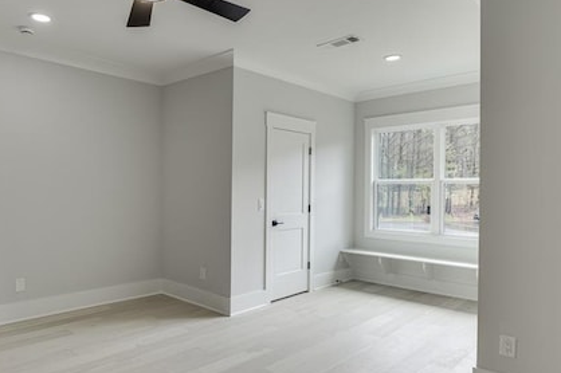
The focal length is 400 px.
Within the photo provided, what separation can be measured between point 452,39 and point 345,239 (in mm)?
3001

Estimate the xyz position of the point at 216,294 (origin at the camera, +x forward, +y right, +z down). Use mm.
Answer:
(4239, -698, 1159)

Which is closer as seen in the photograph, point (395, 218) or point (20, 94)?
point (20, 94)

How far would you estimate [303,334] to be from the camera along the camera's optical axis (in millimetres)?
3667

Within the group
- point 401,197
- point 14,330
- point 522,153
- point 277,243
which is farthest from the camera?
point 401,197

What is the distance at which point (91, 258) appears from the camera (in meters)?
4.21

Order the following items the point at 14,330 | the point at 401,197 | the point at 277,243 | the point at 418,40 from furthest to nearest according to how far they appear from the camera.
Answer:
the point at 401,197
the point at 277,243
the point at 418,40
the point at 14,330

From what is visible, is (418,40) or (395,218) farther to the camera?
(395,218)

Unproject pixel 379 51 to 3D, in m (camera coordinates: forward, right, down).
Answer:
(4.22, 0.96, -1.35)

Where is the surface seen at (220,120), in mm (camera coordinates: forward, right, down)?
(4284, -658, -713)

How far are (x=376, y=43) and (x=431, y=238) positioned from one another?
2706mm

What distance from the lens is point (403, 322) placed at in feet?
13.6

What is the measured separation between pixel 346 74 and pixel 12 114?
3.71 metres

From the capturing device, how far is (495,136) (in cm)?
270

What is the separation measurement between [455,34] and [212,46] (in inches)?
87.1

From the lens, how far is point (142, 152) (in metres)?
4.73

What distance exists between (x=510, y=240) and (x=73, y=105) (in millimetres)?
4058

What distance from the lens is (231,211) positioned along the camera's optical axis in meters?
4.16

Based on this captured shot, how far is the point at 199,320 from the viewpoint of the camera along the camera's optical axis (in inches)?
154

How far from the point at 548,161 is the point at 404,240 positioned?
3262 millimetres

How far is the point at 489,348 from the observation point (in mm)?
2695

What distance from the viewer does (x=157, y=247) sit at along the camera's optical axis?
488 centimetres

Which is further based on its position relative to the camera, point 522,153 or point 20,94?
point 20,94
